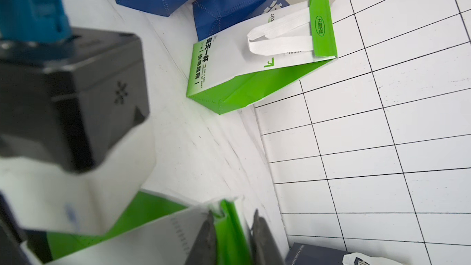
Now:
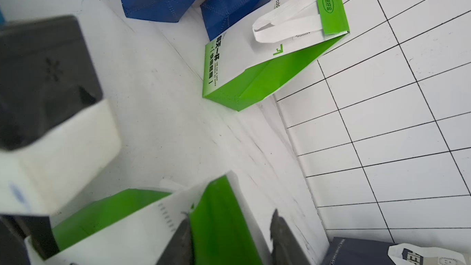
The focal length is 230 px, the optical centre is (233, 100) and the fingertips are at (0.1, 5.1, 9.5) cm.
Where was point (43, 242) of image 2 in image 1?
[37, 248]
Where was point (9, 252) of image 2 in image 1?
[5, 258]
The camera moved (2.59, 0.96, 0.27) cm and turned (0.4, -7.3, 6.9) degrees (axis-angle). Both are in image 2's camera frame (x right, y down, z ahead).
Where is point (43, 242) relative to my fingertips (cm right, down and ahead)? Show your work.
Match in image 1: (37, 248)
Lens distortion: small
With the camera's turn undone = (37, 248) rotated by (-0.4, 7.3, -6.9) degrees = (99, 256)
Disparity in x = 99 − 43 = 56 px
Pixels from centre = 99 − 233 = -134 px
Depth = (focal length × move right − pixels from centre × move ahead) / disparity = (230 × 2.59 − (-134) × 0.27) / 56 = (595.7 − (-36.18)) / 56 = 631.88 / 56 = 11.3 cm
Right of the camera ≈ -9.3 cm
Down from the camera ≈ 6.6 cm
From the fingertips = (right, down, depth) − fingertips = (-9.3, 6.6, 11.3) − (0.1, 5.1, 9.5) = (-9.4, 1.5, 1.8) cm
Would the fingertips close on that exact spot? no
